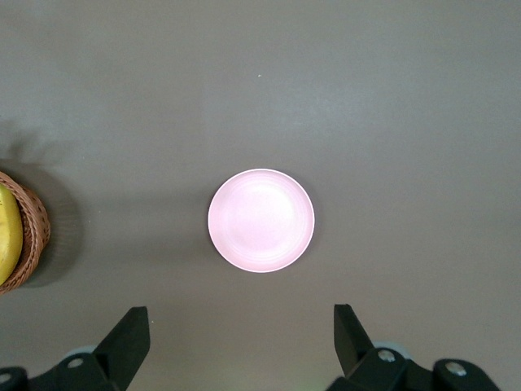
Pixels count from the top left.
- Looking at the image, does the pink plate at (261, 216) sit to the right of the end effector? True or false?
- true
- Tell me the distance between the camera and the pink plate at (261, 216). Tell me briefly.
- Looks like 0.598 meters.
